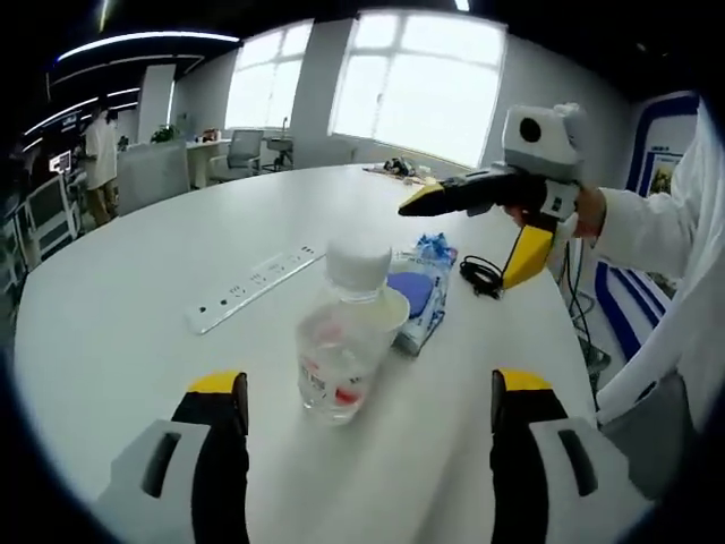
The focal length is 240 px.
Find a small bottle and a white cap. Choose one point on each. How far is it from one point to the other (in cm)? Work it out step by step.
Small bottle: pixel (346, 334), depth ≈ 12.2 cm
White cap: pixel (358, 263), depth ≈ 10.7 cm
Offset in the image plane ≈ 3.8 cm
Depth offset = 12.2 − 10.7 = 1.5 cm
Straight-line distance = √(offset in the image plane² + depth offset²) = √(3.8² + 1.5²) = 4.1 cm
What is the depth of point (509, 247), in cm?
74.0
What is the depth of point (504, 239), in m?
0.81
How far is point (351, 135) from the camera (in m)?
2.40
